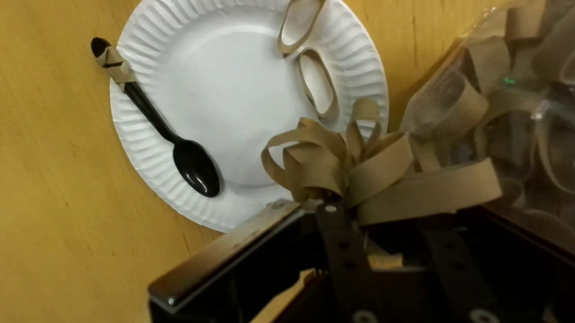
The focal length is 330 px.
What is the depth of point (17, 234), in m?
0.357
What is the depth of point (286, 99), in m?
0.265
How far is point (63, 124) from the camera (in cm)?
29.8
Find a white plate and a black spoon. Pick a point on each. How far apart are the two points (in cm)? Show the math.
White plate: pixel (220, 82), depth: about 26.5 cm
Black spoon: pixel (194, 163), depth: about 28.9 cm
Difference across the image: about 7.1 cm
Depth difference = 28.9 - 26.5 = 2.4 cm
Straight-line distance = sqrt(difference across the image^2 + depth difference^2) = sqrt(7.1^2 + 2.4^2) = 7.5 cm
